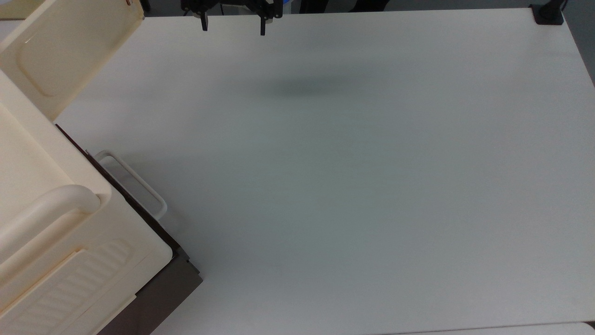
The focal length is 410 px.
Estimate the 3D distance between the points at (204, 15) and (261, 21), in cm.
8.9
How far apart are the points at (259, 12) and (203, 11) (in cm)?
8.6
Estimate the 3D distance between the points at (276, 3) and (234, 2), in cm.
6.3
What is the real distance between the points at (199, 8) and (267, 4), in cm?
10.4
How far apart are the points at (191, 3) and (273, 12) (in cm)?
12.4
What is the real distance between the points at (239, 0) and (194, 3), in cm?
7.6
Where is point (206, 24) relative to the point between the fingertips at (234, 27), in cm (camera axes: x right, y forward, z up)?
-4.2, -1.9, -0.2
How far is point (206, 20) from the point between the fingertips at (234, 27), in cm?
4.6
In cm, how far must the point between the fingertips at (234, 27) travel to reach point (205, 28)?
4.6
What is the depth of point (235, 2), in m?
0.615
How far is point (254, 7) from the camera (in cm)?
61.7
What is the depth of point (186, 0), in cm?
61.2
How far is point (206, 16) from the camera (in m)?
0.658
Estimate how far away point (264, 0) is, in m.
0.637
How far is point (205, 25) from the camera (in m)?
0.663
